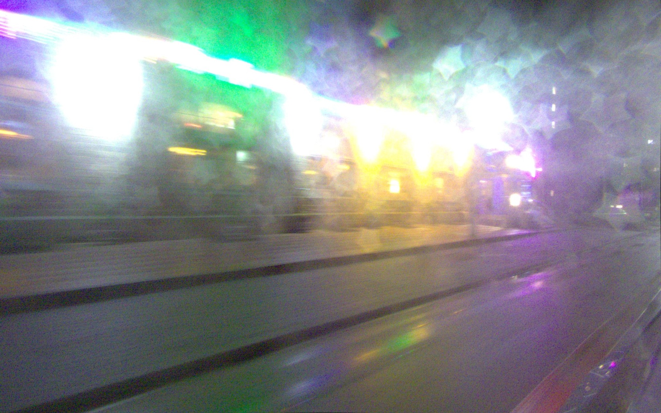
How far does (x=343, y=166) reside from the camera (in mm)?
13881

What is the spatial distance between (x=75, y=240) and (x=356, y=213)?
9269 millimetres

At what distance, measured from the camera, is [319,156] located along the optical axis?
42.2 ft

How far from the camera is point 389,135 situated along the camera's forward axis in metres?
15.4

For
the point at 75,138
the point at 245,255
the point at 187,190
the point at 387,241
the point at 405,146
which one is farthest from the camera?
the point at 405,146

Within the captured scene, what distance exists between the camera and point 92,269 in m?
5.69

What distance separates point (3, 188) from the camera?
7147mm

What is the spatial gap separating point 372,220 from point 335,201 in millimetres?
1825

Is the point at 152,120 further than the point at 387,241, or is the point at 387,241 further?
the point at 387,241

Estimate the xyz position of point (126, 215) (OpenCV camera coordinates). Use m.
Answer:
(-5.01, 0.30, 8.57)

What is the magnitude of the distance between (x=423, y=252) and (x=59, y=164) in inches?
367

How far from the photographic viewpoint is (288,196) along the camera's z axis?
446 inches

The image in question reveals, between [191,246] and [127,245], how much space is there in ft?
4.57

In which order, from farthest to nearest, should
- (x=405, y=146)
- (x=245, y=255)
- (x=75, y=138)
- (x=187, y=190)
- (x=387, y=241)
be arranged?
(x=405, y=146) > (x=387, y=241) > (x=187, y=190) > (x=75, y=138) > (x=245, y=255)

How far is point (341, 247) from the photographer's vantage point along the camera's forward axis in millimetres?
8934

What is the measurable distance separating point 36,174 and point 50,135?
0.92 m

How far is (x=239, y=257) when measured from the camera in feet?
23.1

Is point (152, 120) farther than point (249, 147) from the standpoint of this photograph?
No

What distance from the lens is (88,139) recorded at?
809 cm

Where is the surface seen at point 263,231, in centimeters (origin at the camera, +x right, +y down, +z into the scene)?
(-196, 86, 1066)

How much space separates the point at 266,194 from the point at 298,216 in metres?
1.56

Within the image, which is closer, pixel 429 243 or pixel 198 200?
pixel 198 200

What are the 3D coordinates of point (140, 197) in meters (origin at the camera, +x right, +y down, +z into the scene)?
(-4.61, -0.12, 8.51)
